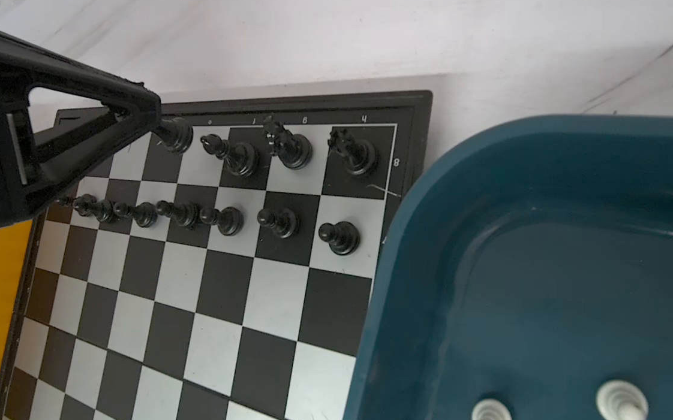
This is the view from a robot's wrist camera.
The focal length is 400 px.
is the blue tray at (649, 169) behind point (77, 207) depth-wise -> no
How much more distant from the viewpoint is point (200, 95) than point (267, 278)? Use a full sentence. -> Point (200, 95) is farther from the camera than point (267, 278) by 8.2 centimetres.
need distance the blue tray at (649, 169) to point (498, 93)
Use a full sentence. -> Measured point to point, the blue tray at (649, 169) and point (498, 93) are 8.5 centimetres apart.
